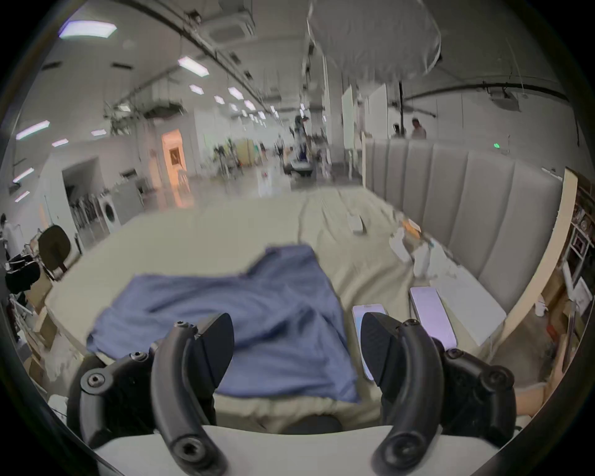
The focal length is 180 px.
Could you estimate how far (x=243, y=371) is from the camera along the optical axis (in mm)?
229

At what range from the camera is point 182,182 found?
18.763ft

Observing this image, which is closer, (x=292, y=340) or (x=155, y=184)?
(x=292, y=340)

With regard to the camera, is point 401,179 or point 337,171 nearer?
point 401,179

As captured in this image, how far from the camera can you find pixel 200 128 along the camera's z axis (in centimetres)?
564.5

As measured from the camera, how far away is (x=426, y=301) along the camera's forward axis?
0.316 meters

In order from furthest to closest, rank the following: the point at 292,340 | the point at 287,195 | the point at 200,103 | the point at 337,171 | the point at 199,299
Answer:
the point at 200,103, the point at 337,171, the point at 287,195, the point at 199,299, the point at 292,340

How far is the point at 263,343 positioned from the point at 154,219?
1219 mm

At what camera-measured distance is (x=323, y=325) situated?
0.992 ft

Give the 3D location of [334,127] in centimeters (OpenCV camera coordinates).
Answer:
(118.7, -359.8, 494.0)

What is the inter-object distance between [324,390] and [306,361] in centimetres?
5.9

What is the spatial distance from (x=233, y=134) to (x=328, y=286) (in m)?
7.784

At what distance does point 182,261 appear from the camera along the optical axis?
0.524 meters

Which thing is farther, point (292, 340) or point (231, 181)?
point (231, 181)

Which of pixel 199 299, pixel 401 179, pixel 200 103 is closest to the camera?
pixel 199 299

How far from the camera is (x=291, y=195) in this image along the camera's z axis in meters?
1.084

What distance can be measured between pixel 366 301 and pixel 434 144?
0.587 m

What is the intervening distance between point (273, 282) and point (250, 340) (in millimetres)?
168

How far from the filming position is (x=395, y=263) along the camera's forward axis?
45.3 cm

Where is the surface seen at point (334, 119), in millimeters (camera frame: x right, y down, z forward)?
(1209, -3876, 4826)

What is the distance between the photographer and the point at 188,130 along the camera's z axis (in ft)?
17.366

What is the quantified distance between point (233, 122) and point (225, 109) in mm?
736

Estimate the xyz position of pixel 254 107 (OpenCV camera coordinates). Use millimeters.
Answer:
(-1802, -5458, 5888)
